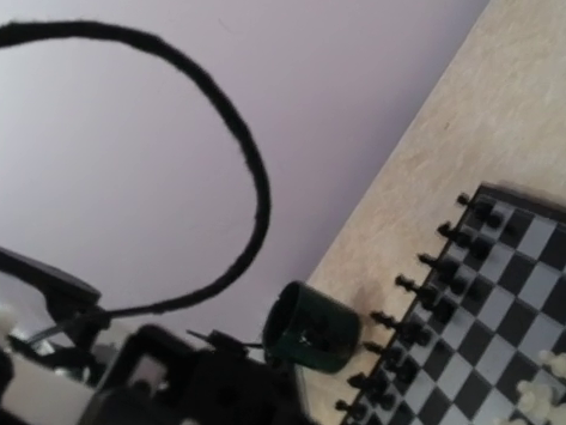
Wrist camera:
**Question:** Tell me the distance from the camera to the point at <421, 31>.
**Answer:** The point at <421, 31> sits about 0.865 metres away.

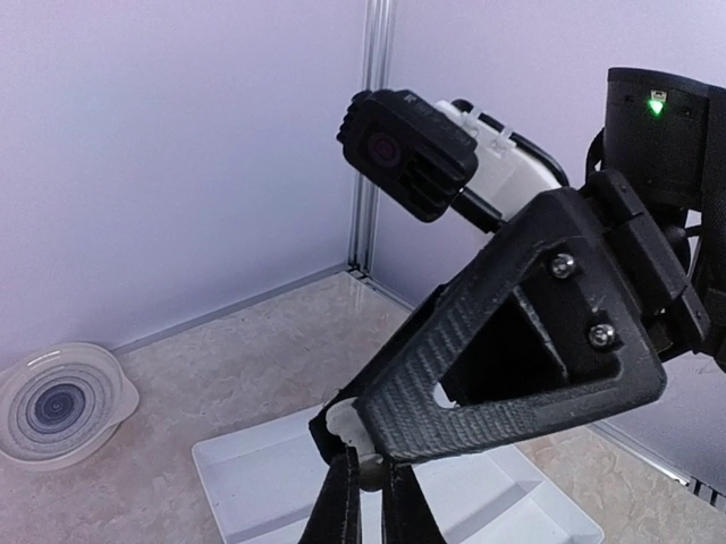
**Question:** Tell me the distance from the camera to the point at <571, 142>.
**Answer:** The point at <571, 142> sits about 0.403 metres away.

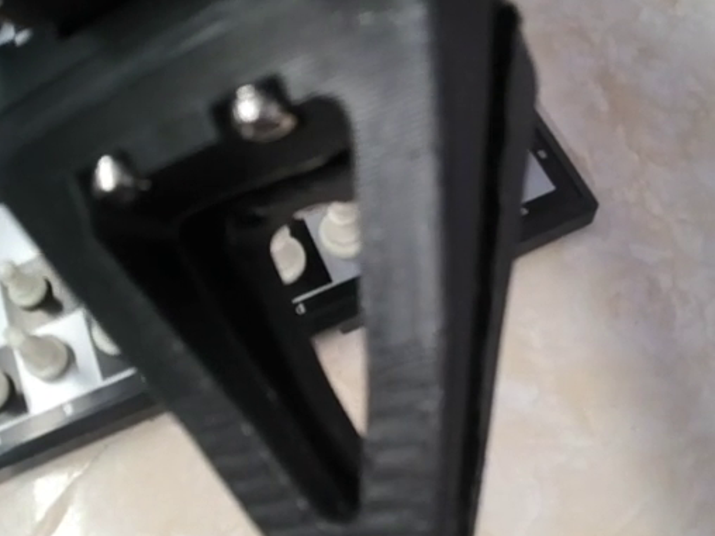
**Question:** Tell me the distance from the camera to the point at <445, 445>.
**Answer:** The point at <445, 445> sits about 0.076 metres away.

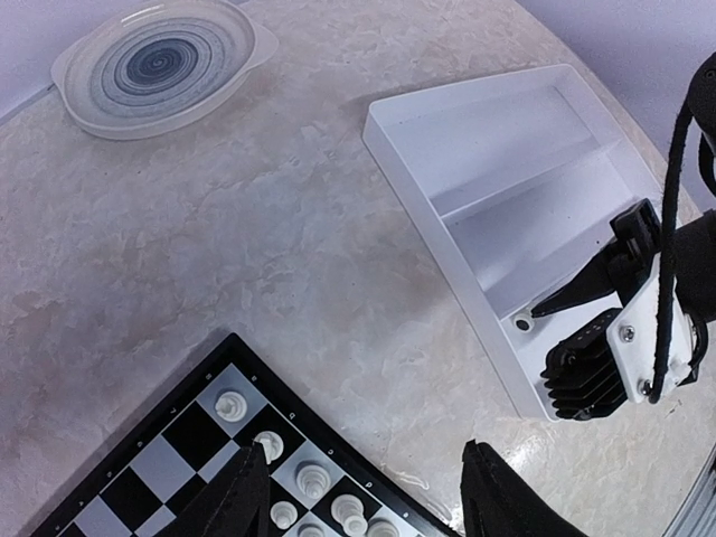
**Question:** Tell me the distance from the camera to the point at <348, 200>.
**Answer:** The point at <348, 200> sits about 0.292 metres away.

